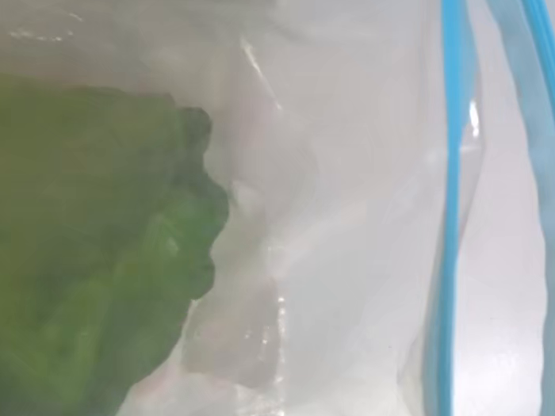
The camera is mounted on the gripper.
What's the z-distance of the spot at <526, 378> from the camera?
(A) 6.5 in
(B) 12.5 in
(B)
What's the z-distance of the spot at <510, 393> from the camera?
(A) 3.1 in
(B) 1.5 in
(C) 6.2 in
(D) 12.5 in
(D)
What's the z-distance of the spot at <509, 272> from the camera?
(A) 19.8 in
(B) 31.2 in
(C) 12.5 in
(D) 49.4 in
(C)
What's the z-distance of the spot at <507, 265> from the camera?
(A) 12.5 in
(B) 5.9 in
(A)
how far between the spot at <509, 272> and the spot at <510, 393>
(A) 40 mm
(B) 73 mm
(B)
